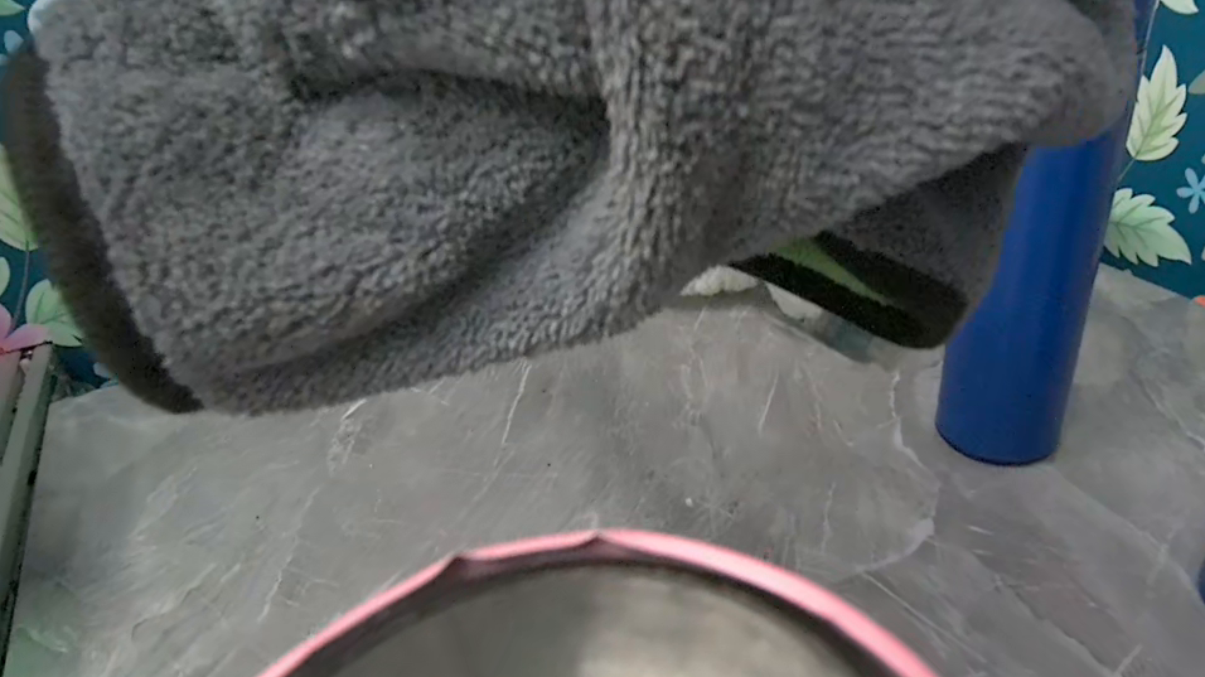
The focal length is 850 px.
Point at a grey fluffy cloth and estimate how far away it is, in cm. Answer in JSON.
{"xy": [691, 0], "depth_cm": 8.7}
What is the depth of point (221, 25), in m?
0.104
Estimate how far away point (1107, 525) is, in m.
0.408
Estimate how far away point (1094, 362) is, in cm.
53.5
